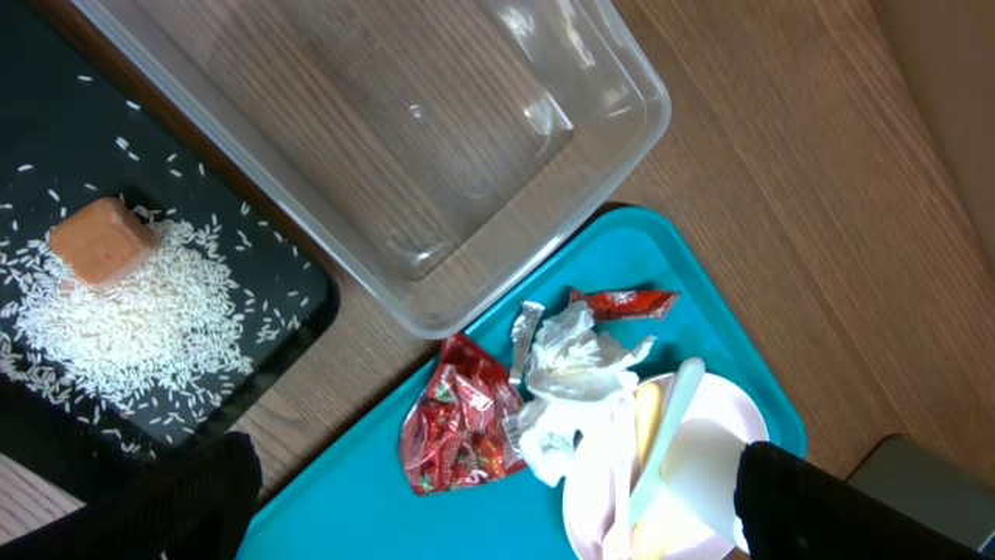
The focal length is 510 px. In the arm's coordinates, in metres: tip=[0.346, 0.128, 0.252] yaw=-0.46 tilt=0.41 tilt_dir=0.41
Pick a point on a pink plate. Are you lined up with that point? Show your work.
Pink plate: at (723, 405)
Where the gripper would land: (407, 300)
Error right in the picture: about 0.257 m
Error up in the picture: about -0.109 m
Picture right, in the arm's axes = (cos(yaw), sin(yaw)) = (cos(-0.46), sin(-0.46)) = (0.896, -0.444)
Picture up, in the arm's axes = (-sin(yaw), cos(yaw)) = (0.444, 0.896)
Move = error right * picture right + error up * picture up = 0.257 * (0.896, -0.444) + (-0.109) * (0.444, 0.896) = (0.182, -0.212) m
Target = tip + move = (0.346, 0.128) + (0.182, -0.212) = (0.528, -0.084) m
Length of the move = sqrt(0.182^2 + (-0.212)^2) = 0.279 m
Lined up (within 0.02 m)? 0.279 >= 0.02, so no
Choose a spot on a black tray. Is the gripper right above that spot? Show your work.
Black tray: at (67, 114)
Where the gripper would land: (407, 300)
Error right in the picture: about -0.178 m
Error up in the picture: about 0.097 m
Picture right, in the arm's axes = (cos(yaw), sin(yaw)) = (cos(-0.46), sin(-0.46)) = (0.896, -0.444)
Picture up, in the arm's axes = (-sin(yaw), cos(yaw)) = (0.444, 0.896)
Move = error right * picture right + error up * picture up = -0.178 * (0.896, -0.444) + 0.097 * (0.444, 0.896) = (-0.116, 0.166) m
Target = tip + move = (0.346, 0.128) + (-0.116, 0.166) = (0.230, 0.294) m
Length of the move = sqrt((-0.116)^2 + 0.166^2) = 0.203 m
Lined up (within 0.02 m)? 0.203 >= 0.02, so no
